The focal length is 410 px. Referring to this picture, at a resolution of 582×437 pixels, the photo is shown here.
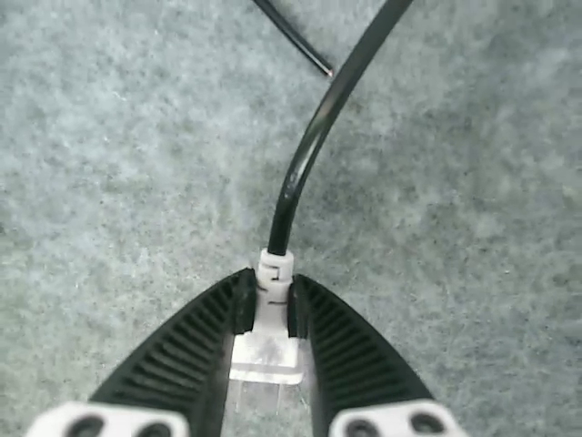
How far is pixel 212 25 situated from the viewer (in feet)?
0.428

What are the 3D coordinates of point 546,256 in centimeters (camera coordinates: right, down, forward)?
(8.4, 1.3, 14.0)

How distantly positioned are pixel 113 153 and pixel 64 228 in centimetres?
3.3

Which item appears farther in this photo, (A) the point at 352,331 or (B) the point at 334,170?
(B) the point at 334,170

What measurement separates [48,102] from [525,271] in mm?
171

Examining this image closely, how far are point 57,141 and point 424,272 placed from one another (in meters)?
0.133

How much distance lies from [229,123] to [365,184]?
0.049m

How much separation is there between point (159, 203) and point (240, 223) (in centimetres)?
2.9

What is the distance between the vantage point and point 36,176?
0.141m

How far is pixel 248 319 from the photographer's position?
0.370ft

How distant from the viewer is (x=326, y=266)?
14.4 cm

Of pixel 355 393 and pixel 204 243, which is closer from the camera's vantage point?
pixel 355 393

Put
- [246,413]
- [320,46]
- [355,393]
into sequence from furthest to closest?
[246,413] → [320,46] → [355,393]

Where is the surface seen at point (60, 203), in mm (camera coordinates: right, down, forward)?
(-83, -5, 143)

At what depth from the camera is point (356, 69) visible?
0.355 ft

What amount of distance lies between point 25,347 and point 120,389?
4.01 inches

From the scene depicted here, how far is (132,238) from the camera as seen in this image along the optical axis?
0.144 m

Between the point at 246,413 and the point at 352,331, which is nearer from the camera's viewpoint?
the point at 352,331

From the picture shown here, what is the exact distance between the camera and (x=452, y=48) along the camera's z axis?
0.129 metres

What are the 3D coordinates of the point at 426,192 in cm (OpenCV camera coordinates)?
(4.2, -0.9, 13.7)

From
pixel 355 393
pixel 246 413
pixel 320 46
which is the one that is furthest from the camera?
pixel 246 413

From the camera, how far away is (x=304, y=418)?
15.5cm

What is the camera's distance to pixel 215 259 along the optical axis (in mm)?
145
